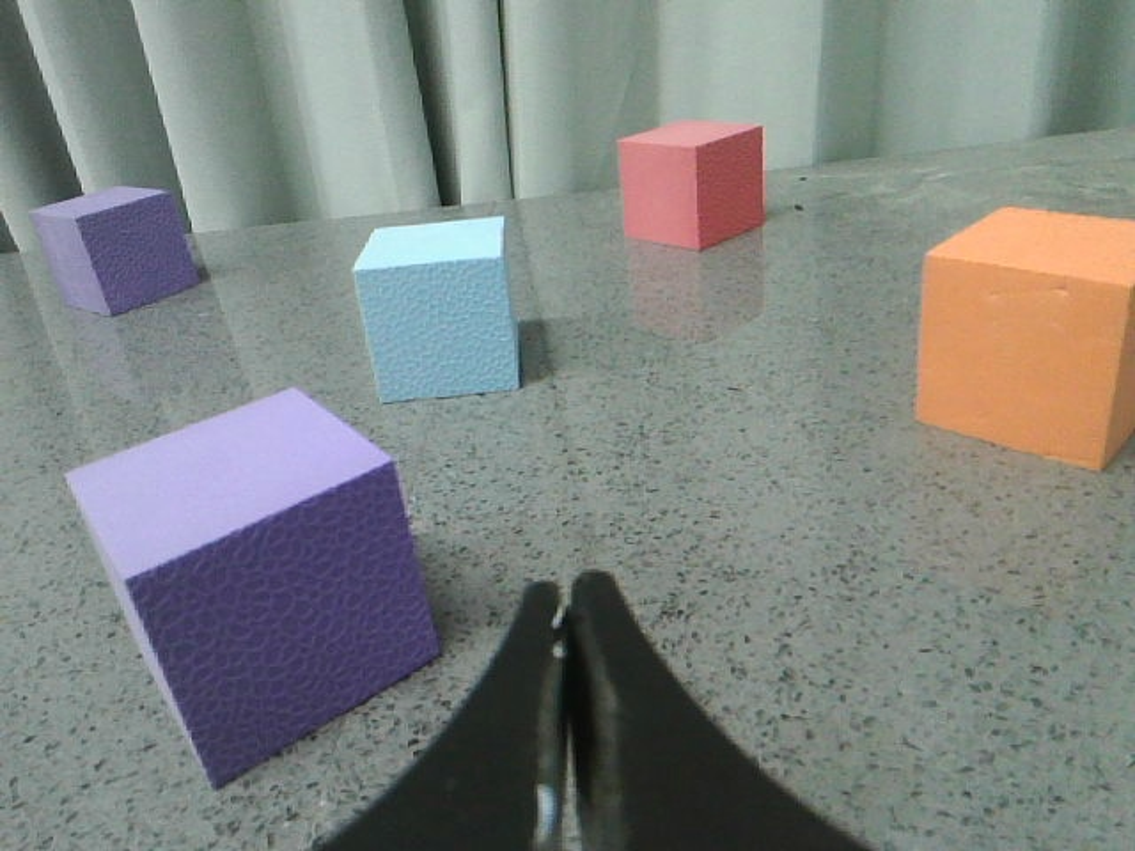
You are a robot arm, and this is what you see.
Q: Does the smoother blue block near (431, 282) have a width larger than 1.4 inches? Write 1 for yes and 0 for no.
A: 1
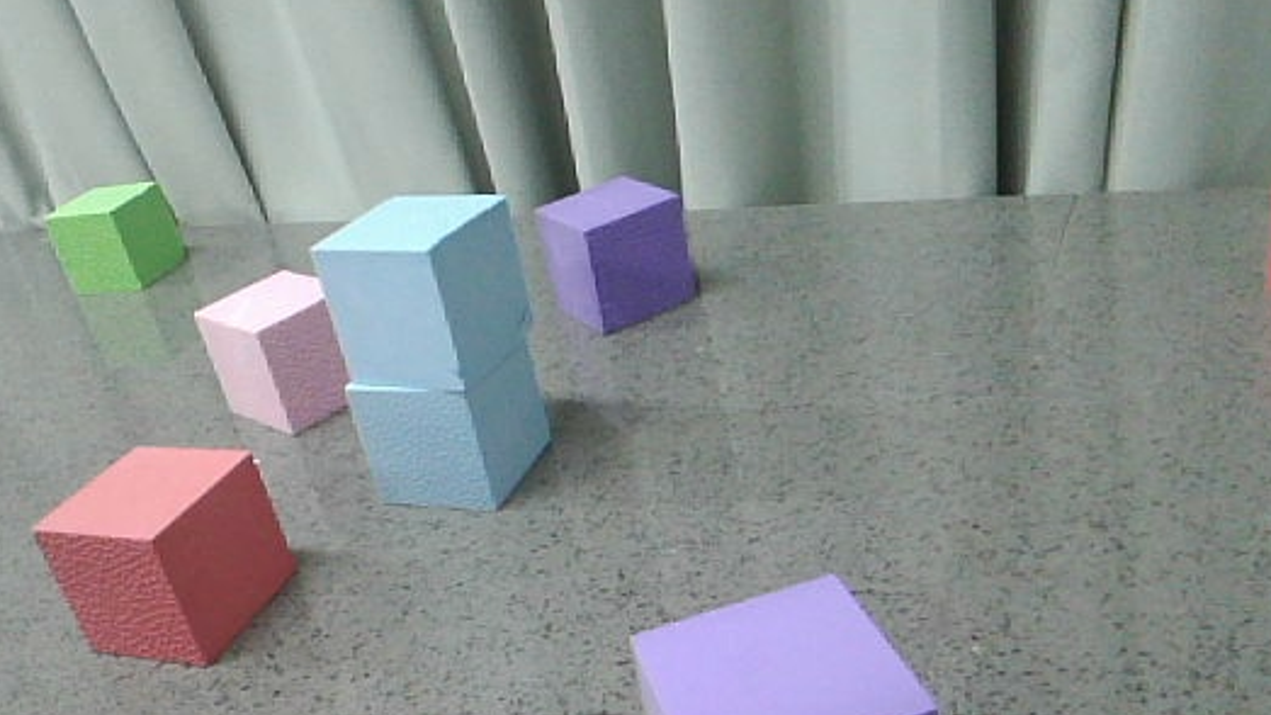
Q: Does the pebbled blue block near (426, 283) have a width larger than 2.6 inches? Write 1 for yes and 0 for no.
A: 1
